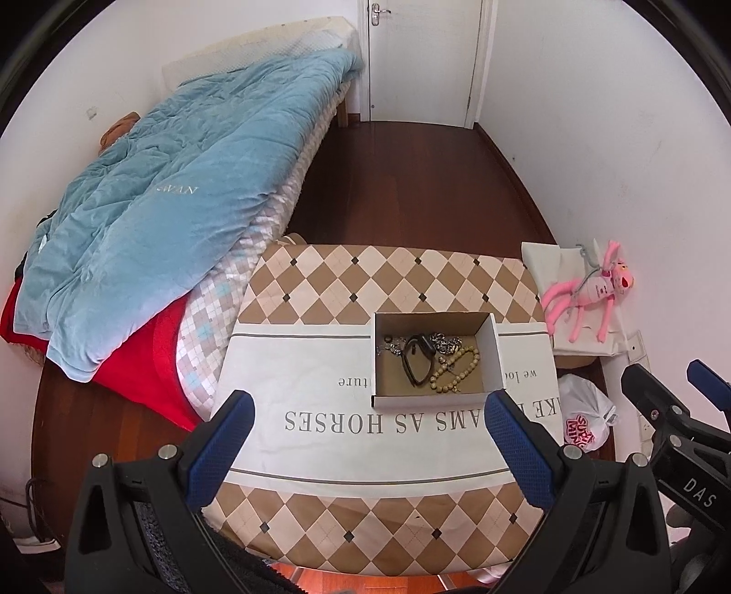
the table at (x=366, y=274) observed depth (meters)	0.516
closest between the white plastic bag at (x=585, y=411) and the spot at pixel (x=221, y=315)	spot at pixel (x=221, y=315)
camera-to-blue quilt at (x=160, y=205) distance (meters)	0.383
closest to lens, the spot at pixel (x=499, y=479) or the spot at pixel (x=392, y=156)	spot at pixel (x=499, y=479)
